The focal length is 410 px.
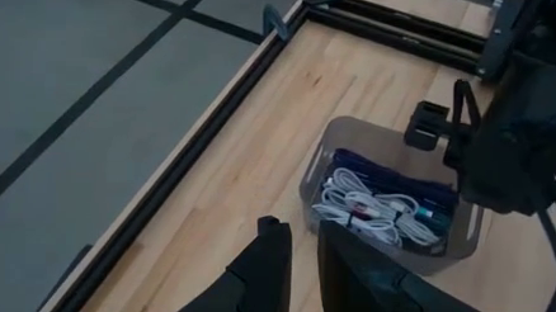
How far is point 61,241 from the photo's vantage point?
1.50 meters

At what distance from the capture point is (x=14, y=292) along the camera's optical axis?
54.95 inches

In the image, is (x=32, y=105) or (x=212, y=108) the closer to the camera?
(x=212, y=108)

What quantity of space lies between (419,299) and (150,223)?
0.51m

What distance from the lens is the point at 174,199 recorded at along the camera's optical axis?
1.822 feet

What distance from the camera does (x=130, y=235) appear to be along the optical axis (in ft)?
1.70

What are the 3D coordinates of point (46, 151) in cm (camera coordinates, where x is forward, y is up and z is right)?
(173.7, 1.9, -99.3)

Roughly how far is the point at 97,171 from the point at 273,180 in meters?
1.33

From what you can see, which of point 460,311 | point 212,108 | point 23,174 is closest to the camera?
point 460,311

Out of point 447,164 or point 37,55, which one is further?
point 37,55

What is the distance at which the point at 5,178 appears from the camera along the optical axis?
166.6 cm

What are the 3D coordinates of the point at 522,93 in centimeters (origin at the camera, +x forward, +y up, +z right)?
(28.7, 4.3, 16.9)

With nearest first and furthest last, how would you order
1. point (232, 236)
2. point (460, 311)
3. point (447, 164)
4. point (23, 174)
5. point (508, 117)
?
point (460, 311) → point (508, 117) → point (447, 164) → point (232, 236) → point (23, 174)

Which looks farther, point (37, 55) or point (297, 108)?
point (37, 55)

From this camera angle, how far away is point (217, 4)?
2.29 m

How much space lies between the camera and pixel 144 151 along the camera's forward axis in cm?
172.5

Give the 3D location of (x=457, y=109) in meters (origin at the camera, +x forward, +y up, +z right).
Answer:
(0.427, 0.047, 0.185)

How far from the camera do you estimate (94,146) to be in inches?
68.69

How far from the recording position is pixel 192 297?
48.0 centimetres

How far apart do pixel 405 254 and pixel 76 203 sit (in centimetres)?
146.0

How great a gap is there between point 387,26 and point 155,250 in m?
0.54

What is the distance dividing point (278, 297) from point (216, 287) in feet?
0.03

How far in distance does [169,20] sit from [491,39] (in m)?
1.87
